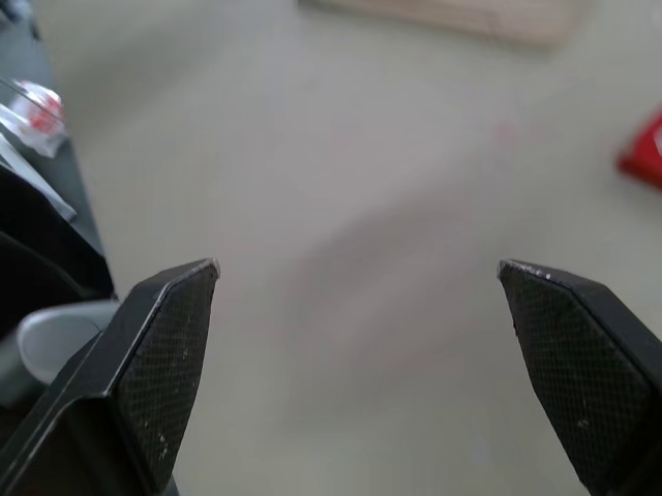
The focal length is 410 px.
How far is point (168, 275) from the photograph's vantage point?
8.1 centimetres

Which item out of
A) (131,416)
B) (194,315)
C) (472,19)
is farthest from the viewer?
(472,19)

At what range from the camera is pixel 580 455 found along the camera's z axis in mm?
70

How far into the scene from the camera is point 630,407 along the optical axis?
5.8 centimetres

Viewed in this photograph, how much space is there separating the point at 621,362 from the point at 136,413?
0.237 ft

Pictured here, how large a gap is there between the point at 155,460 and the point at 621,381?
72 millimetres

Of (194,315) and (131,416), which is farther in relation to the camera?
(194,315)

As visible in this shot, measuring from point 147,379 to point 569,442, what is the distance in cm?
7.4

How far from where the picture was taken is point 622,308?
6.8cm

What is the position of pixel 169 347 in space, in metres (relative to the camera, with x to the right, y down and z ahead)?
(-0.027, 0.017, 0.070)

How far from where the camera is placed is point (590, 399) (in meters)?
0.067

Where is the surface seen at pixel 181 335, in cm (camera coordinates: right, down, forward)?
(-2.7, 1.6, 7.6)

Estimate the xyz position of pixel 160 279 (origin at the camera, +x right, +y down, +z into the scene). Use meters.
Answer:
(-0.031, 0.006, 0.077)

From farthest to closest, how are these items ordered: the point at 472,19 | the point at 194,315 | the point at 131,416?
1. the point at 472,19
2. the point at 194,315
3. the point at 131,416

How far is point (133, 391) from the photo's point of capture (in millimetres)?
59

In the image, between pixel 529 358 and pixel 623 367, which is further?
pixel 529 358

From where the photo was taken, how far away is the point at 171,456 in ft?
0.228

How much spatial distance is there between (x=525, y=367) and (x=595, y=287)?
0.025 metres

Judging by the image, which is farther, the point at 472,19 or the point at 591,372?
the point at 472,19

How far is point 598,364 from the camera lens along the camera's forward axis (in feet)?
0.213

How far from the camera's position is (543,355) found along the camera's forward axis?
82mm

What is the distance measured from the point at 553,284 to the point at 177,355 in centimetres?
7.2

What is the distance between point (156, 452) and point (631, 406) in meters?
0.072
